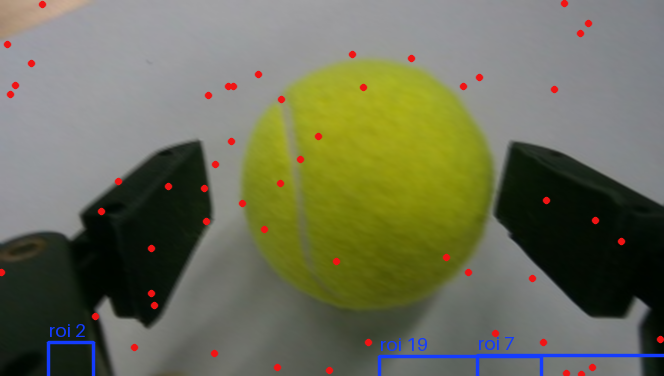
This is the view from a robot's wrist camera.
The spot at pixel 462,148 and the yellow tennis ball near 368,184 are 23 millimetres apart.
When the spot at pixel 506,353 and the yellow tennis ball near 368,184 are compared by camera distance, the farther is the spot at pixel 506,353.
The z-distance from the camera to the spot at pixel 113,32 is 157 millimetres.
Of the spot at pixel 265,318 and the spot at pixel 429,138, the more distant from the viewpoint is the spot at pixel 265,318.
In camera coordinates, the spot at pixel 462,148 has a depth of 73 millimetres.
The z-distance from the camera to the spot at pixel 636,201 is 64 millimetres.
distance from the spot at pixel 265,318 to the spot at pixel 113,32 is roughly 148 millimetres
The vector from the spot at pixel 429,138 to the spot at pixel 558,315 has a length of 95 millimetres.
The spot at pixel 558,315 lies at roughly 119 millimetres from the camera.
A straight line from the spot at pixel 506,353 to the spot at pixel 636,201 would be 72 millimetres long.
